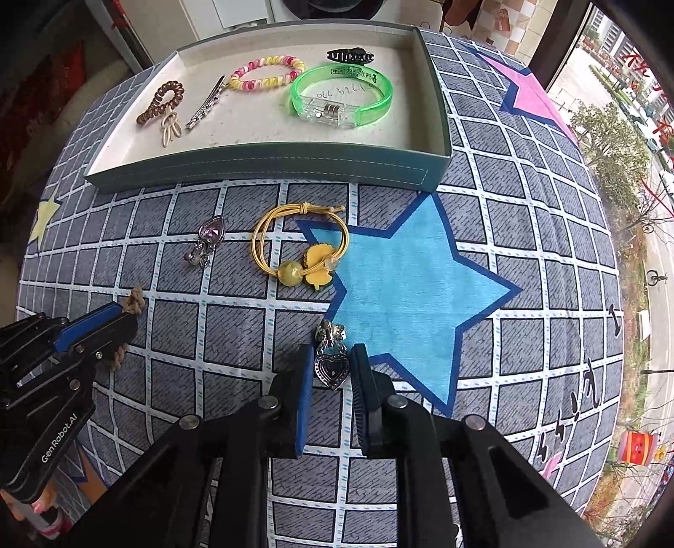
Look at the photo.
Q: From the viewpoint of this shot, is the surface at 386,453 under 3 centimetres away? (yes/no)
A: No.
Q: What's the camera depth reading for the surface at 282,95? Round it. Don't use digits.
A: Seventeen centimetres.
Q: The surface at 502,246 is how far from the camera? Round it. Don't use digits.
A: Fourteen centimetres.
Q: 6 centimetres: is the surface at 471,283 farther than that from the camera? (yes/no)
A: Yes.
Q: 5.6 centimetres: is the surface at 282,315 farther than that from the camera? (yes/no)
A: Yes.
